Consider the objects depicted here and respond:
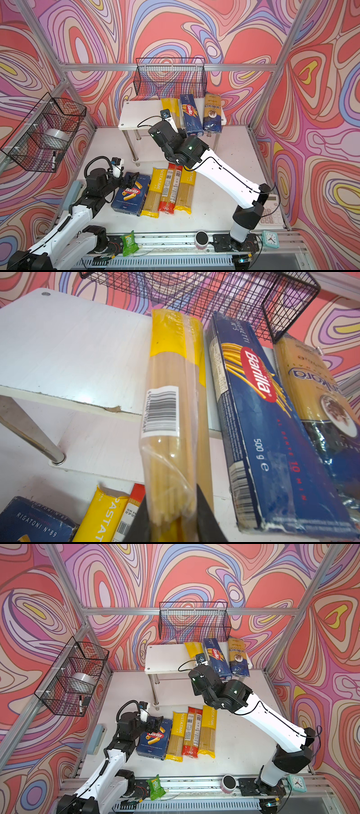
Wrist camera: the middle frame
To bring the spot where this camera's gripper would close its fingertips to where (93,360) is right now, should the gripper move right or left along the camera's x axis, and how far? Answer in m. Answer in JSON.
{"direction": "left", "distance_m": 0.100}

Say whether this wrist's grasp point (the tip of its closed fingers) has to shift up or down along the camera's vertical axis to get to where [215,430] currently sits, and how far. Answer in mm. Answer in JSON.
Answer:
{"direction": "up", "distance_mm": 26}

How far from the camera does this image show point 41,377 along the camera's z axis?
14.8 cm

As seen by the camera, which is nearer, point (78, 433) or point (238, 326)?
point (238, 326)

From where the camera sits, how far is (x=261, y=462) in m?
0.117

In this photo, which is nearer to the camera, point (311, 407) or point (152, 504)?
point (152, 504)

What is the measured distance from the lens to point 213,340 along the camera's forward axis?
0.222 m

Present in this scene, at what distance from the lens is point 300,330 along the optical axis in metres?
0.449

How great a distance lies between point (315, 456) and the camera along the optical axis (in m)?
0.131

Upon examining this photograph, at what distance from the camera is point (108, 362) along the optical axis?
183 mm

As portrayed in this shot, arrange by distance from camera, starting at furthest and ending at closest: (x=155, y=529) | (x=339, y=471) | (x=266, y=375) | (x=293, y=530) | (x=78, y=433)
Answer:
(x=78, y=433)
(x=266, y=375)
(x=339, y=471)
(x=293, y=530)
(x=155, y=529)

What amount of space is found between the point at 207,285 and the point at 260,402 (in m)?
0.379

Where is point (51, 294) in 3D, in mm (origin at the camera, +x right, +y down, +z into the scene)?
(-214, -176, 238)

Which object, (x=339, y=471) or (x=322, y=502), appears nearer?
(x=322, y=502)

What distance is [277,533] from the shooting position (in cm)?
9.8

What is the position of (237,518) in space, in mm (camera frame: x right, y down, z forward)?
(42, 77, 115)

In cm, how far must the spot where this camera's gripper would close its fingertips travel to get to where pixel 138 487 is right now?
36.1

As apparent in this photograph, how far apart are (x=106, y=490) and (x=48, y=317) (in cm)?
38.4

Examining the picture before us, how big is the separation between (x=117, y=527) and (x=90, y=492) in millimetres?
112

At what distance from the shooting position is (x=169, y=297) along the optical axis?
1.373 ft

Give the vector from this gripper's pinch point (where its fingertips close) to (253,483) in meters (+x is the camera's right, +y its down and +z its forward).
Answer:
(0.059, 0.000, 0.016)

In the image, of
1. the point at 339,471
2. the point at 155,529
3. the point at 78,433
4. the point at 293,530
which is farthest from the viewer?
the point at 78,433

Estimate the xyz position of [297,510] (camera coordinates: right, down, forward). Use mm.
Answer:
(77, 63, 104)

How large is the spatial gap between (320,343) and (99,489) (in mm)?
729

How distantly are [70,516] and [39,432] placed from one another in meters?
0.224

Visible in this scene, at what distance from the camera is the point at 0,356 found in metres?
0.151

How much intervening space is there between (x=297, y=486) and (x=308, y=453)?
0.101 feet
